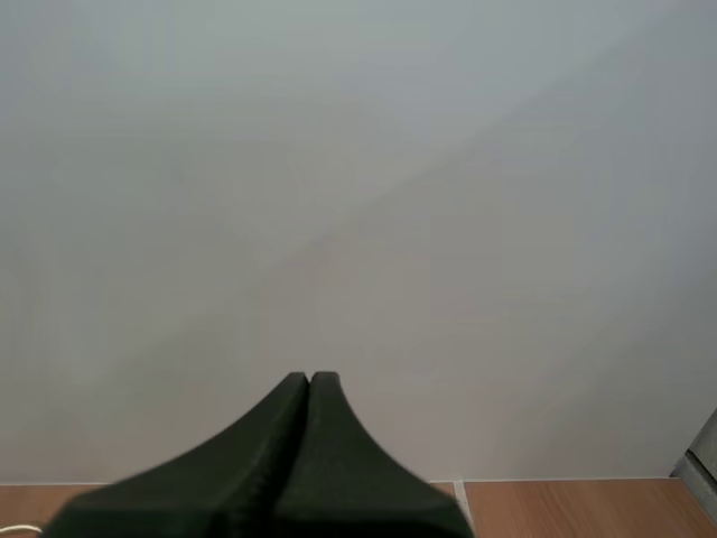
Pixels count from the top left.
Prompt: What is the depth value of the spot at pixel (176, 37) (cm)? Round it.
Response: 26 cm.

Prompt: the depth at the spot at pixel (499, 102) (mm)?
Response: 286 mm.

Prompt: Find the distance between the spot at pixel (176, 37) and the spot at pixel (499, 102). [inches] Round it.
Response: 8 in.

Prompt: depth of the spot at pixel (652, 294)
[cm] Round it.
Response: 37 cm.

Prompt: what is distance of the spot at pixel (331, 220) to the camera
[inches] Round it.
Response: 13 in.

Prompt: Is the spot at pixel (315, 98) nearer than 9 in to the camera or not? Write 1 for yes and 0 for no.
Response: 0

